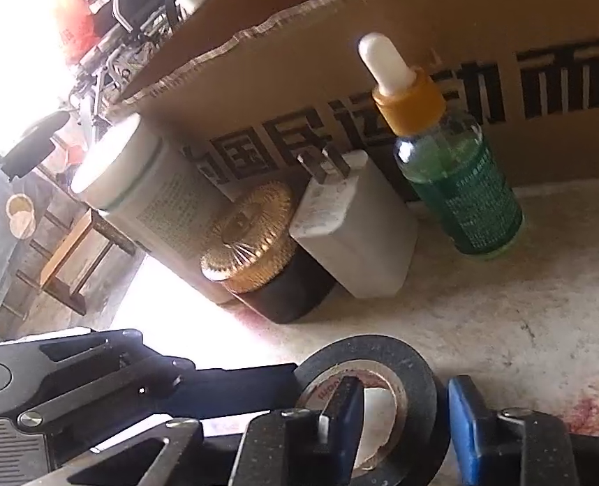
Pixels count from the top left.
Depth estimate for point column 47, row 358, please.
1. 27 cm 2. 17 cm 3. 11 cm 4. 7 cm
2. 17 cm
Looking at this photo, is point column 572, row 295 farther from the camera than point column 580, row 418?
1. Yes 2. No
1. Yes
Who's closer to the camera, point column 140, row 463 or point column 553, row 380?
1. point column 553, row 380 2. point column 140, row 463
2. point column 140, row 463
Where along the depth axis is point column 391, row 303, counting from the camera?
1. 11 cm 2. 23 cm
2. 23 cm
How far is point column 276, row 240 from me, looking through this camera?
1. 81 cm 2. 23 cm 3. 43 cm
2. 23 cm
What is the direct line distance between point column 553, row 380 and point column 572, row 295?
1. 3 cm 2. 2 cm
1. 3 cm
